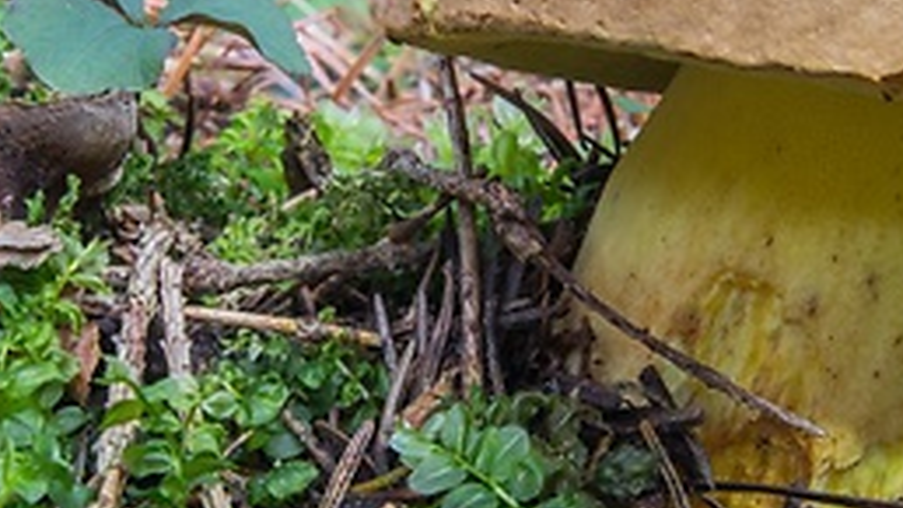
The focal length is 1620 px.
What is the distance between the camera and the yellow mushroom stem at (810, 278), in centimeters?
20 centimeters.

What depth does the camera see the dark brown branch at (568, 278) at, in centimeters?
20 centimeters.

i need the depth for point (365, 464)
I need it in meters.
0.20 meters.

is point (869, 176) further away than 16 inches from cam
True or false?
False.

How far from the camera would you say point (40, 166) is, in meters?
0.22 meters.

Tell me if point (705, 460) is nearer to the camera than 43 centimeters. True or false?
True.

